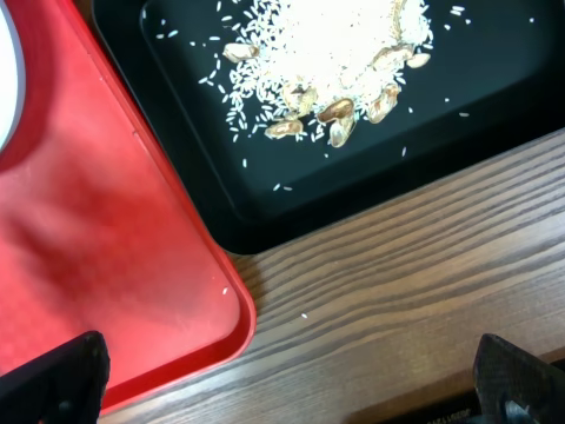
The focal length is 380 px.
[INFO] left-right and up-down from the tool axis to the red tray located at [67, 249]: 0.180 meters left / 0.083 meters down.
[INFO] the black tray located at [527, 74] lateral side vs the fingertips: Right.
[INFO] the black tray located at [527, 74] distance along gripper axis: 0.189 meters.
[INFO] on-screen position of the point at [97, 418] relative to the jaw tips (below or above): Below.
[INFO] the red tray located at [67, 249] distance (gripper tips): 0.275 meters.
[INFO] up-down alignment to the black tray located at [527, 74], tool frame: 0.050 meters up.
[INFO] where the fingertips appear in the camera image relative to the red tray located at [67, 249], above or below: Below.
